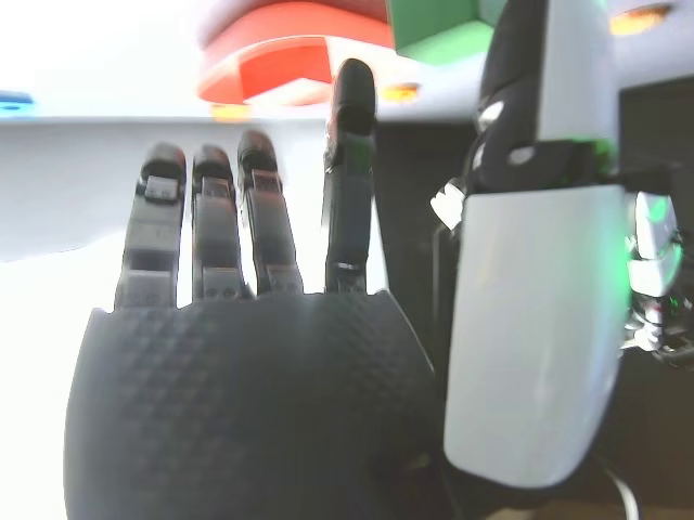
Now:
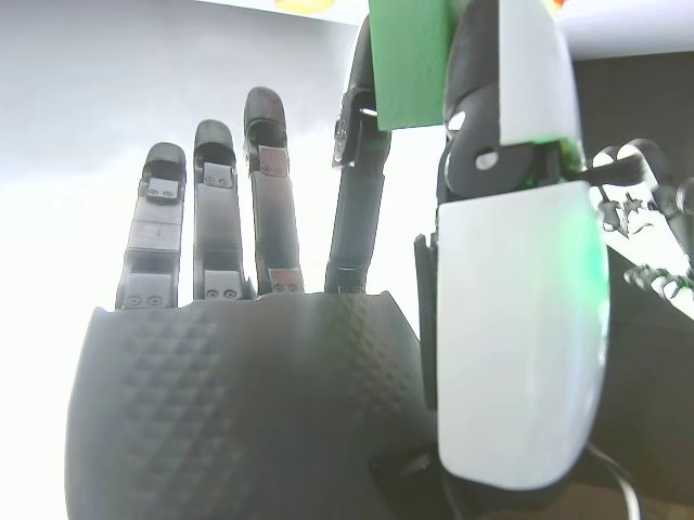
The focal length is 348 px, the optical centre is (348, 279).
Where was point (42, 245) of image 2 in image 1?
[37, 303]
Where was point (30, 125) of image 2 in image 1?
[30, 212]
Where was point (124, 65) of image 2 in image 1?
[101, 165]
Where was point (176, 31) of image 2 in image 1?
[139, 138]
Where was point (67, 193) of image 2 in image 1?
[57, 261]
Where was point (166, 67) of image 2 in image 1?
[133, 163]
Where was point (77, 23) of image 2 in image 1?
[66, 139]
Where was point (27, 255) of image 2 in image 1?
[24, 312]
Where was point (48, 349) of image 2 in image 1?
[38, 392]
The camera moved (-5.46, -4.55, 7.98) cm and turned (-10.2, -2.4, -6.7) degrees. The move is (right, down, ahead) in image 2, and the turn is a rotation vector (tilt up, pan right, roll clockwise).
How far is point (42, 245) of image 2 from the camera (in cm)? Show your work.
In image 1: (37, 303)
Lens distortion: too large to triangulate
Depth ≈ 27.6 cm
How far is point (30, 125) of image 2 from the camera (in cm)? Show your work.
In image 1: (30, 212)
Lens distortion: too large to triangulate
Depth ≈ 24.7 cm
